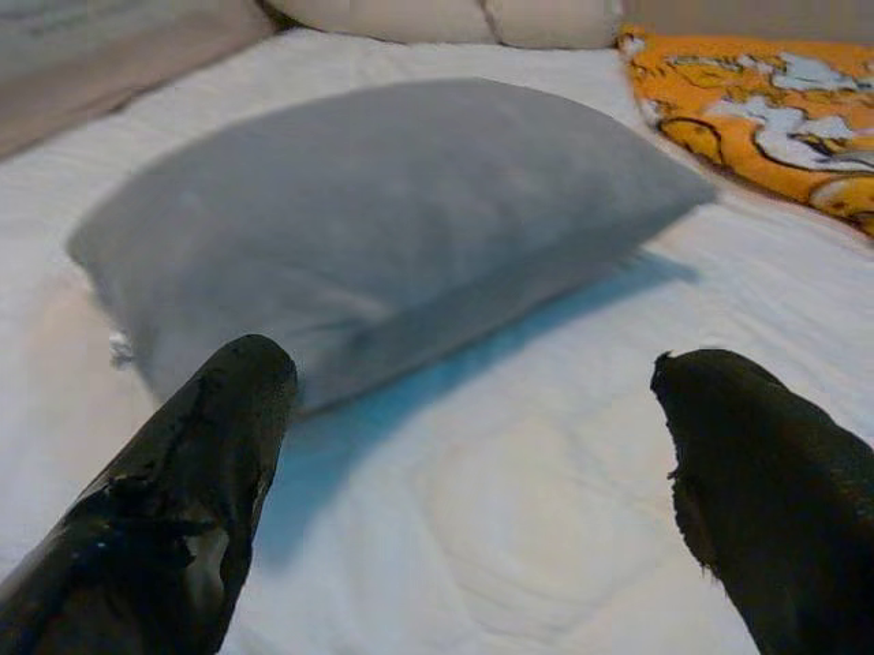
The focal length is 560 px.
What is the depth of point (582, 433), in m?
0.346
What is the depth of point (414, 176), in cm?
29.6
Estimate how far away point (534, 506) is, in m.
0.308
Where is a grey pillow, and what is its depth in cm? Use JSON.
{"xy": [395, 205], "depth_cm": 28.2}
